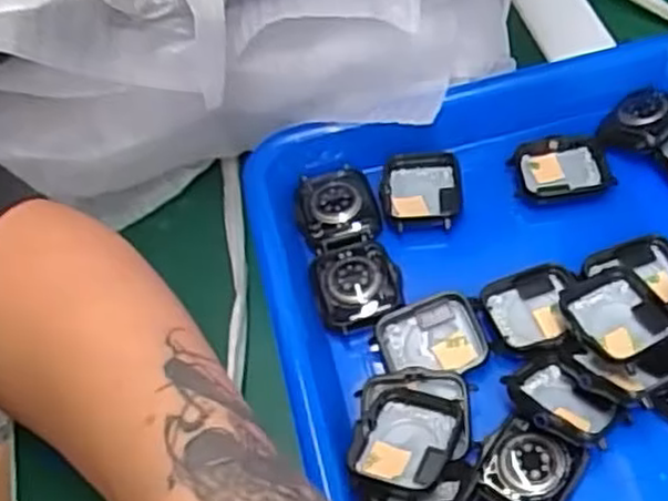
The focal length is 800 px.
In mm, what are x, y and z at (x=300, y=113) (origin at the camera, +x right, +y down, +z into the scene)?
(-15, -66, 409)

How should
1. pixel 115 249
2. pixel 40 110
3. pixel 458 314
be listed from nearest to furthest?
pixel 115 249
pixel 458 314
pixel 40 110

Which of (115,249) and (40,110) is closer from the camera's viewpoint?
(115,249)

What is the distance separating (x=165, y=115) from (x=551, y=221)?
0.606ft

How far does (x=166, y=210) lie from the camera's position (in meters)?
0.42

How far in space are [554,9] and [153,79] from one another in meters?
0.27

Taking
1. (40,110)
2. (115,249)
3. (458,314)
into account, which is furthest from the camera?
(40,110)

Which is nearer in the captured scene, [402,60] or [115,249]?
[115,249]

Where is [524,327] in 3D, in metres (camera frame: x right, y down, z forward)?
(0.086, 0.035, 0.350)

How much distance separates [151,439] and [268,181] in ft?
0.69

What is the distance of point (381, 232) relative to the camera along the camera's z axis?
0.39m

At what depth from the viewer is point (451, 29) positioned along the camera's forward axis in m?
0.40

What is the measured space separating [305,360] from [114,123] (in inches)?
5.38

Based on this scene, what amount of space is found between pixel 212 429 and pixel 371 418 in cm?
12.1

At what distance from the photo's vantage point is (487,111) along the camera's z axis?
406 millimetres

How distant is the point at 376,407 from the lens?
31.4cm

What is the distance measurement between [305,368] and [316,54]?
146 mm

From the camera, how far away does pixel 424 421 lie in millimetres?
311

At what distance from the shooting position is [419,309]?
13.53 inches

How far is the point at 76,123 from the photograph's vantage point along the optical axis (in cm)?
38.1

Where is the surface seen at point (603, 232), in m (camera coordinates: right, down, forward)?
(0.131, -0.009, 0.377)

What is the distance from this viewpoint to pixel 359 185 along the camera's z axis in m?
0.40

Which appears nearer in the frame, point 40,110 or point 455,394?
point 455,394
